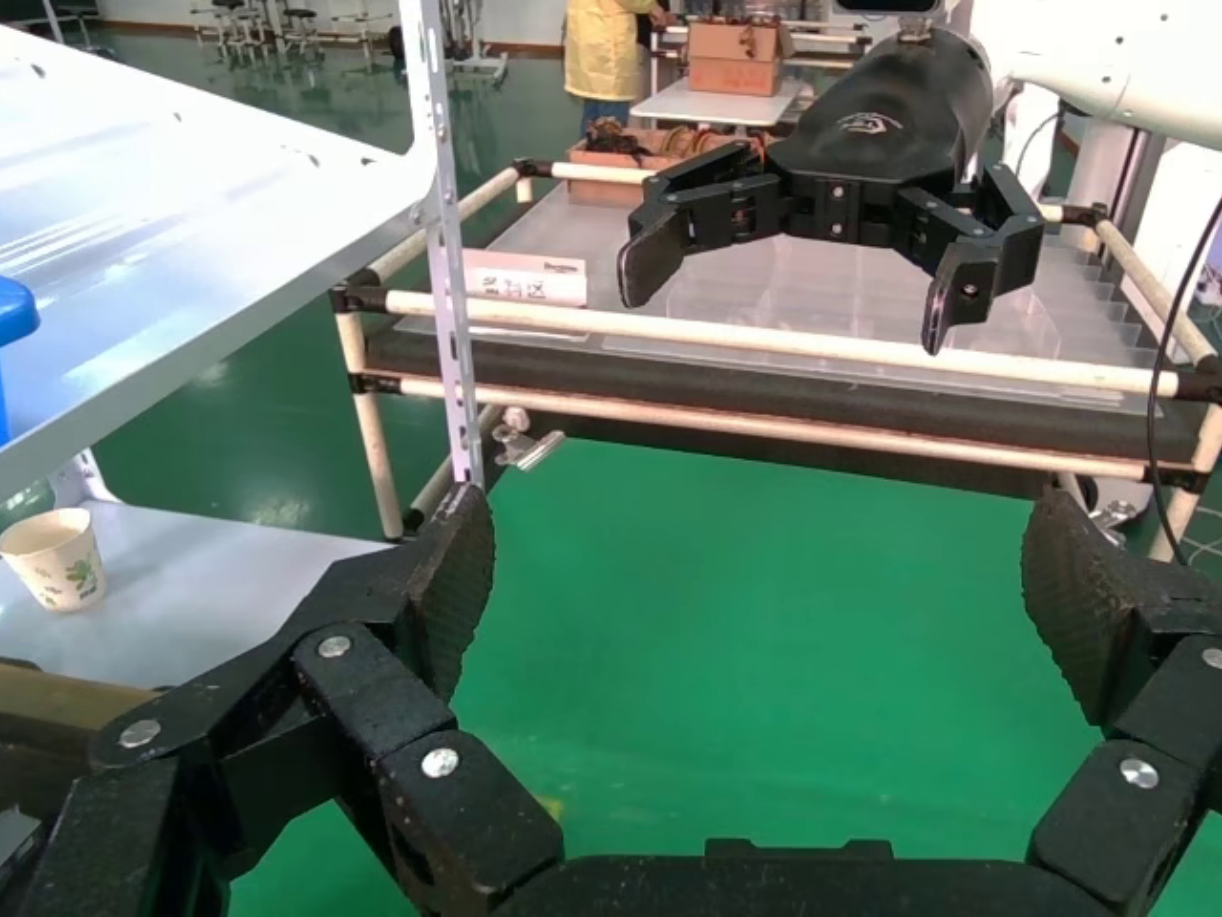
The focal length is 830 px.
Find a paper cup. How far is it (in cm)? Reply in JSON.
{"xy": [50, 543], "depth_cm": 76.9}
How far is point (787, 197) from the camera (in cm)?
33.0
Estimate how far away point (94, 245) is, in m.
0.48
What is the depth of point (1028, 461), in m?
1.00
